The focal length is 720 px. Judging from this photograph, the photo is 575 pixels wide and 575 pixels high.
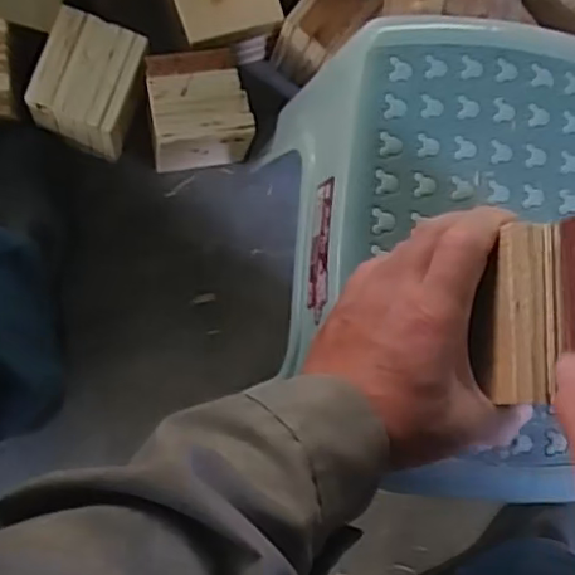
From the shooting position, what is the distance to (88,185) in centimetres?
70.1

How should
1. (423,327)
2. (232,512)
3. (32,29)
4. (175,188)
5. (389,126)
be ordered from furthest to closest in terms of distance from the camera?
1. (175,188)
2. (32,29)
3. (389,126)
4. (423,327)
5. (232,512)

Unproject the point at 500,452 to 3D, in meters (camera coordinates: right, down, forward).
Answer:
(0.132, 0.103, 0.444)

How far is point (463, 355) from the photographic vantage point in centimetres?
37.2

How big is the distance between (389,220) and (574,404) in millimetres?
171

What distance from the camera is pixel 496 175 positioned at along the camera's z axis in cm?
46.5

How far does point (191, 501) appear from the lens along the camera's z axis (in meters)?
0.26

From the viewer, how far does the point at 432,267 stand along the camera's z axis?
374mm

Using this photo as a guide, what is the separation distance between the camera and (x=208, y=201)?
2.448 ft

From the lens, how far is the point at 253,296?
75.1 cm

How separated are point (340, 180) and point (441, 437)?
0.18m

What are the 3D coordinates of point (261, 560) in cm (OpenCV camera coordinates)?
(-1.0, 10.2, 26.2)

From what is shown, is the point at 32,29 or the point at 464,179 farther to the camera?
the point at 32,29

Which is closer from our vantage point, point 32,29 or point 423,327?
point 423,327

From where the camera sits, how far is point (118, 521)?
26.3cm

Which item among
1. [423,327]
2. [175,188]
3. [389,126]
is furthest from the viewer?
[175,188]

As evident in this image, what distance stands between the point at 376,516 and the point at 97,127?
45.7 cm

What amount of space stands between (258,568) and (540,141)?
339 mm

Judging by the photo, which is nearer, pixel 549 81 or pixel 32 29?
pixel 549 81

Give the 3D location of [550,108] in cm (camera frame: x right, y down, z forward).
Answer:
(17.0, -11.5, 47.9)

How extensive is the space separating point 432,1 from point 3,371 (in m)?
0.46

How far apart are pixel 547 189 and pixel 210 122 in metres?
0.31

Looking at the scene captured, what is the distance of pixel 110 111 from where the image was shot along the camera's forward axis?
0.64m
